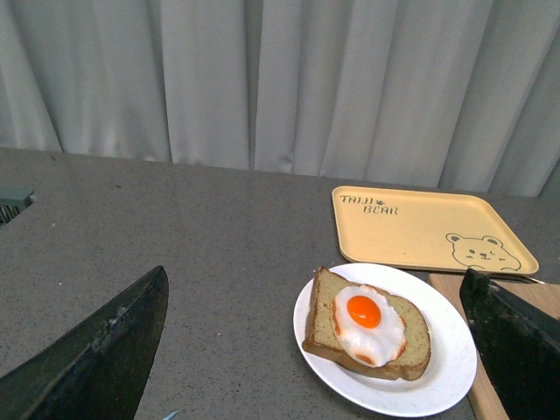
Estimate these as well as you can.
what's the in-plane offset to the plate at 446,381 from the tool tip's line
6.3 inches to the right / 10.1 inches down
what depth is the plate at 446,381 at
13.9 inches
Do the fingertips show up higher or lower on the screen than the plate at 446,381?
higher
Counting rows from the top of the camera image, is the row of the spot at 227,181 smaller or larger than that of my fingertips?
smaller
